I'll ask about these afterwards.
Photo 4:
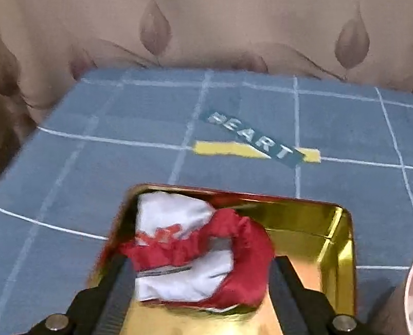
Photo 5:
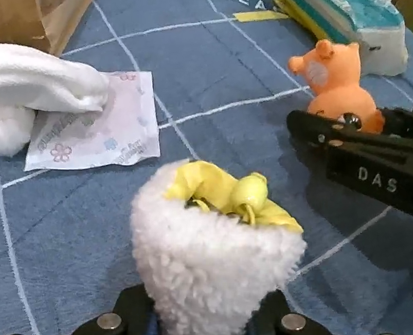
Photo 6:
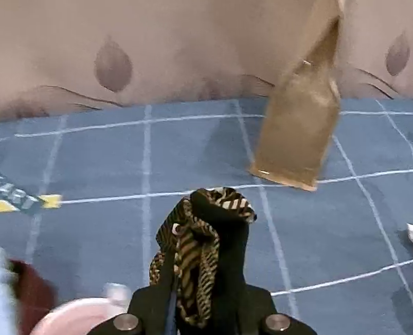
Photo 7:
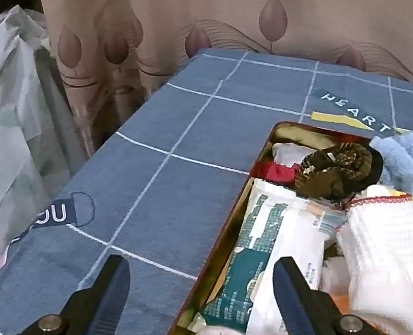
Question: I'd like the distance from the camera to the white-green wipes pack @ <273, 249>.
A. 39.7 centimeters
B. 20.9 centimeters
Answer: B.

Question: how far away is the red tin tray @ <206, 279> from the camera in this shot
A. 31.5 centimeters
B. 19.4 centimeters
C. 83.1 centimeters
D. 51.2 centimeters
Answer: B.

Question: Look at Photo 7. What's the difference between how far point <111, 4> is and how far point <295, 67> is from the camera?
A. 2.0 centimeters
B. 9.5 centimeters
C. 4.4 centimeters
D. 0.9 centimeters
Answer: B.

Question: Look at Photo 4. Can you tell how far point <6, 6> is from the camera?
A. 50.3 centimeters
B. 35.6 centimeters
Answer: B.

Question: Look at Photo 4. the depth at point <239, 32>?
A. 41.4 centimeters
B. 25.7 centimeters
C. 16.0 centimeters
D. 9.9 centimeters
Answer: A.

